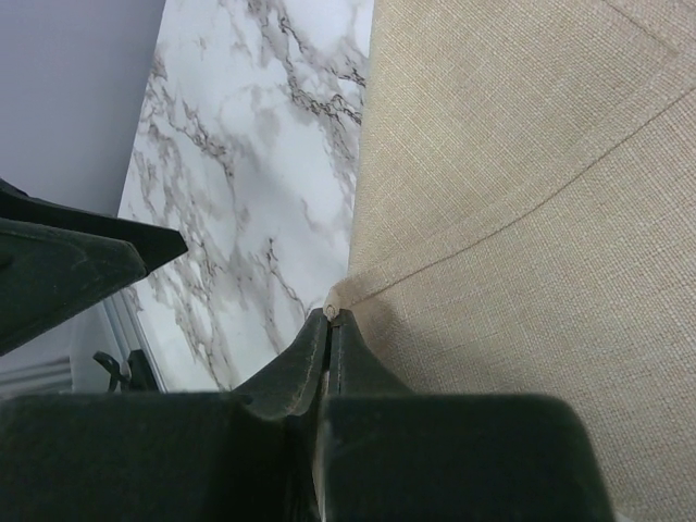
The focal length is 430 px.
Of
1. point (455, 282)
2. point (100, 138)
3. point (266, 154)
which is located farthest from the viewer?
point (100, 138)

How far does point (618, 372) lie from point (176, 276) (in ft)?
1.098

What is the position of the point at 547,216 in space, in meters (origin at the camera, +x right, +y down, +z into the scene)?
(0.064, -0.015, 0.138)

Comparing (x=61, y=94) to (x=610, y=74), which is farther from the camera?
(x=61, y=94)

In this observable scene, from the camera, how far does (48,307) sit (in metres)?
0.129

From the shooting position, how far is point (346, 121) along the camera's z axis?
8.40 inches

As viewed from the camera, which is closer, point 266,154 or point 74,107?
point 266,154

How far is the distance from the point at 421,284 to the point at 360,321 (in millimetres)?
33

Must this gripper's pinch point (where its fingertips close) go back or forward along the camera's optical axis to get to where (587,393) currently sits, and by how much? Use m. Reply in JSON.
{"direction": "back", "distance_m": 0.022}

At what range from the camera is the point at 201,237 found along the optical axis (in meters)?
0.330

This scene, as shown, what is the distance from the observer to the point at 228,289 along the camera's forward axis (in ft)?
0.999

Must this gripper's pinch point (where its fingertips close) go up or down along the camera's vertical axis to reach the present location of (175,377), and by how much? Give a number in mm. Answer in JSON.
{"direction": "down", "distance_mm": 83}

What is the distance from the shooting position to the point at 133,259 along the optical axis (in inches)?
5.34

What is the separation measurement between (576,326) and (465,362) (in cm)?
4.0

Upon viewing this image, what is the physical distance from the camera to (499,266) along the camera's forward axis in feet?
0.484

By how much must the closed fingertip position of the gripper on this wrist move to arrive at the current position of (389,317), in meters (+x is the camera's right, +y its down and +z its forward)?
(0.022, 0.002, 0.024)

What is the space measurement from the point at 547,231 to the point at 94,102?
45.4cm

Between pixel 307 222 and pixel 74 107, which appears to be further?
pixel 74 107

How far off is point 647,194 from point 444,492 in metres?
0.125

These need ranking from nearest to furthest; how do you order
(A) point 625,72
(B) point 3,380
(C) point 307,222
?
(A) point 625,72 → (C) point 307,222 → (B) point 3,380

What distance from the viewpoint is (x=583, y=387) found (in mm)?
127

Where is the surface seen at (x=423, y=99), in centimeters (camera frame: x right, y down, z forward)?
(2.8, -6.2, 16.2)

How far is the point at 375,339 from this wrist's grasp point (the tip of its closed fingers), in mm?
34

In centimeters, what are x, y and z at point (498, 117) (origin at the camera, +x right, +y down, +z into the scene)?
(5.2, -5.1, 14.9)

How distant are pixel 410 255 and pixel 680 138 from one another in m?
0.090

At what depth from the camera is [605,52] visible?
12.6cm

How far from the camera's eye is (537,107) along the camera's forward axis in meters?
0.140
